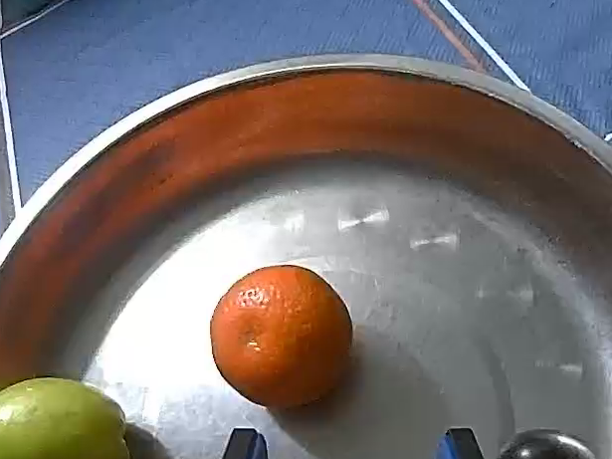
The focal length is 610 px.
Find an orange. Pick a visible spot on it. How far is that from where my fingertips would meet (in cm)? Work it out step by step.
Where the fingertips would meet: pixel (351, 458), depth: about 12.9 cm
Orange: pixel (280, 331), depth: about 15.5 cm
Forward = object depth - fingertip depth = 15.5 - 12.9 = 2.6 cm
Right of the fingertips: about -1.8 cm
Down from the fingertips: about -2.6 cm
Straight-line distance = sqrt(forward^2 + right^2 + down^2) = sqrt(2.6^2 + (-1.8)^2 + (-2.6)^2) = 4.1 cm
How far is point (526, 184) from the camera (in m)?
0.18
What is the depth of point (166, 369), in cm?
19.1
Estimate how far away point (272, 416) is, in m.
0.18
